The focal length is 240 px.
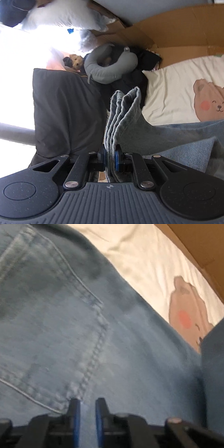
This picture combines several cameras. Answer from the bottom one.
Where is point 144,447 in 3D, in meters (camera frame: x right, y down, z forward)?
(0.012, 0.037, 0.074)

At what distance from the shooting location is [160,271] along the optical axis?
42.9 cm

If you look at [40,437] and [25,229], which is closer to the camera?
[40,437]

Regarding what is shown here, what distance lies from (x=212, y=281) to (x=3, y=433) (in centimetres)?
63.3

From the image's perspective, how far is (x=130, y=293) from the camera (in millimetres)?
308

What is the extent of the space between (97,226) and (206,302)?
1.011 ft

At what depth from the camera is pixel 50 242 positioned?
21.8 centimetres

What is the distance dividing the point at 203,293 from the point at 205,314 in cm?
6.1

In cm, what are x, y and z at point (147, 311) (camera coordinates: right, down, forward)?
(4.8, -3.4, 32.2)

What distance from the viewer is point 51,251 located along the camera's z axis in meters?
0.220

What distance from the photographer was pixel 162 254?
459 mm

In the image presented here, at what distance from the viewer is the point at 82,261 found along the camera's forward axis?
0.255 metres

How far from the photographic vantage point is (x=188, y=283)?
0.485 metres

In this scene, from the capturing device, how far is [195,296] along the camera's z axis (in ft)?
1.605

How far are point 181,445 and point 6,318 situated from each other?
0.177 metres

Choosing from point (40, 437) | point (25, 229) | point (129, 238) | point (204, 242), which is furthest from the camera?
point (204, 242)

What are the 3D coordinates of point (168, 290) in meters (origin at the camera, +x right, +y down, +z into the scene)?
(0.103, -0.082, 0.419)

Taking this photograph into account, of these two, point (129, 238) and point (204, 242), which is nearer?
point (129, 238)

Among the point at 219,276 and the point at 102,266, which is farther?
the point at 219,276

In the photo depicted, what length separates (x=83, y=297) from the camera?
0.834 feet

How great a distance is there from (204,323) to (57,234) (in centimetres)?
36.4

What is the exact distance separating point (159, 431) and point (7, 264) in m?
0.178

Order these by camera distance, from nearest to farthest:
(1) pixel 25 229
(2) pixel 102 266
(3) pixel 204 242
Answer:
(1) pixel 25 229
(2) pixel 102 266
(3) pixel 204 242
